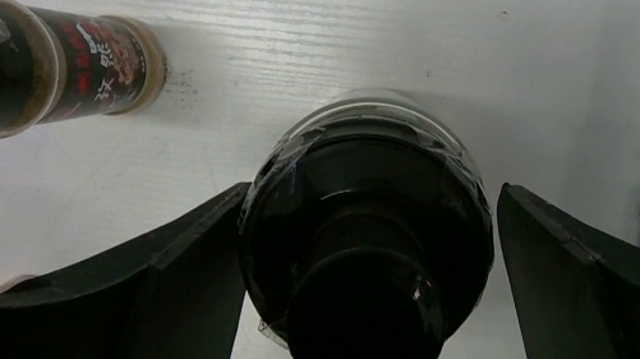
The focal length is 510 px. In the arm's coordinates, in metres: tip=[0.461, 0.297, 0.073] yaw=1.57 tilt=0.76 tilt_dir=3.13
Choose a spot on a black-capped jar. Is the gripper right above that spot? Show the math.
Black-capped jar: pixel (369, 261)
Spot straight below the gripper: (376, 194)
Error right in the picture: about 0.000 m
Error up in the picture: about 0.007 m, after correcting for the viewing angle (in raw pixels, the point is below the landing spot)
Picture right, in the arm's axes = (cos(yaw), sin(yaw)) = (cos(1.57), sin(1.57)) = (0.001, 1.000)
Picture up, in the arm's axes = (-sin(yaw), cos(yaw)) = (-1.000, 0.001)
Move = error right * picture right + error up * picture up = 0.000 * (0.001, 1.000) + 0.007 * (-1.000, 0.001) = (-0.007, 0.000) m
Goal = tip + move = (0.461, 0.297) + (-0.007, 0.000) = (0.454, 0.297) m
Length of the move = sqrt((-0.007)^2 + 0.000^2) = 0.007 m
Lined up (within 0.02 m)? 0.007 < 0.02, so yes
